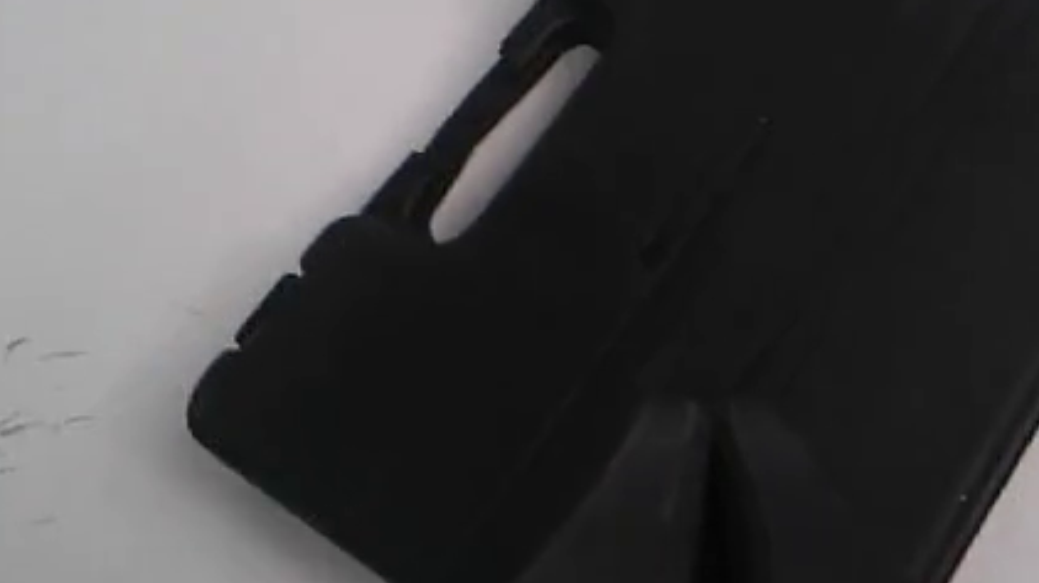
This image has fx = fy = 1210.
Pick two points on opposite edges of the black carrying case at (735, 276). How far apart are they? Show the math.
True size ≈ 22.0 cm
Opposite edges: (458, 110), (1022, 447)
Size in the image = √((1022 − 458)² + (447 − 110)²) = 657 px
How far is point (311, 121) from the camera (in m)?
0.452
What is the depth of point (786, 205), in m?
0.364
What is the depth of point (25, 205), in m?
0.449
